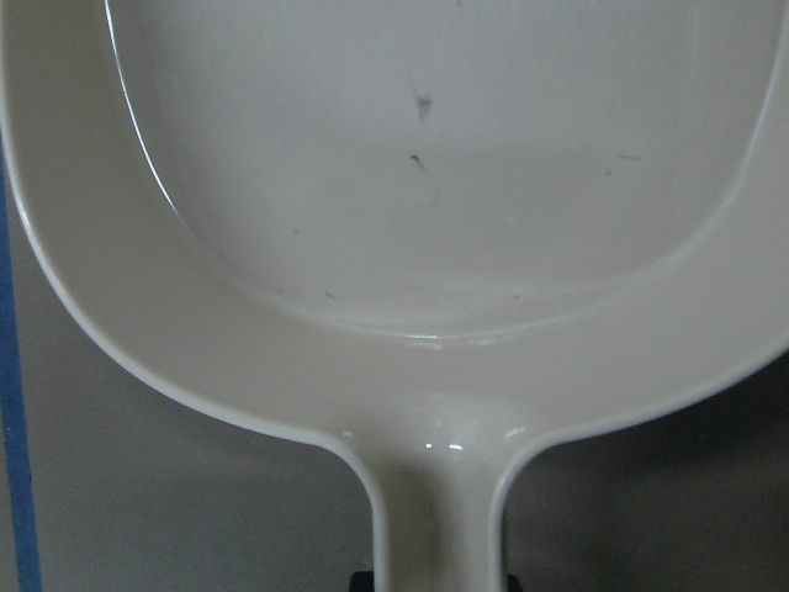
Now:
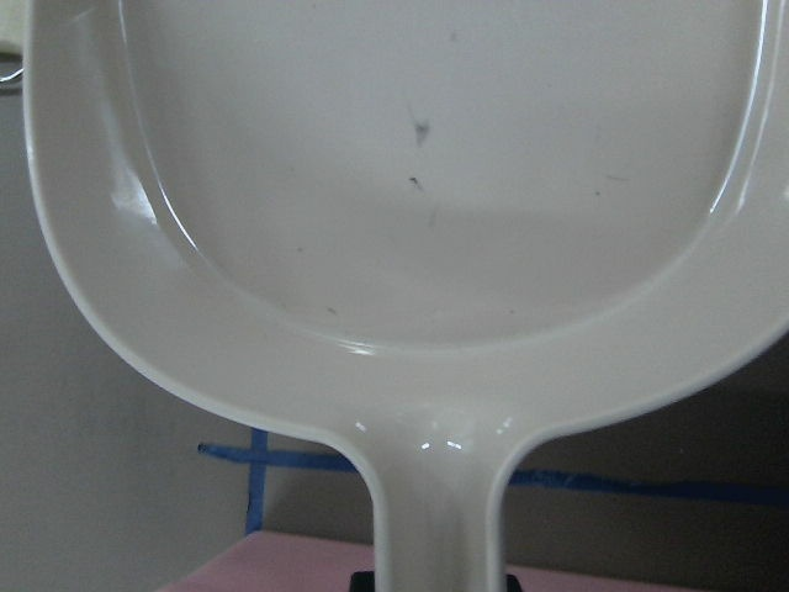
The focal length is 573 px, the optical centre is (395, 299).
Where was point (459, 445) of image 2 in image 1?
moved
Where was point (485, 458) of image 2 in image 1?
moved
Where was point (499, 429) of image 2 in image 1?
moved
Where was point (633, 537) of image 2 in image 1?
out of view
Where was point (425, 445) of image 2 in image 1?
moved
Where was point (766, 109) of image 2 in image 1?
out of view
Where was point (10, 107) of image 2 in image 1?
out of view
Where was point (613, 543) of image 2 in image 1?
out of view
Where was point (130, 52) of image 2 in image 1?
out of view
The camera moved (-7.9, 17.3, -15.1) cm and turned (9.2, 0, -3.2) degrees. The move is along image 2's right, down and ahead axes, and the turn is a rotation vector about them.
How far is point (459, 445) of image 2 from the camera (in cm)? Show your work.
Same point in image 1: it moved, so can't triangulate
Estimated depth ≈ 14.9 cm
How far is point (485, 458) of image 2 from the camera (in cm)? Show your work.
Same point in image 1: it moved, so can't triangulate
Estimated depth ≈ 14.5 cm
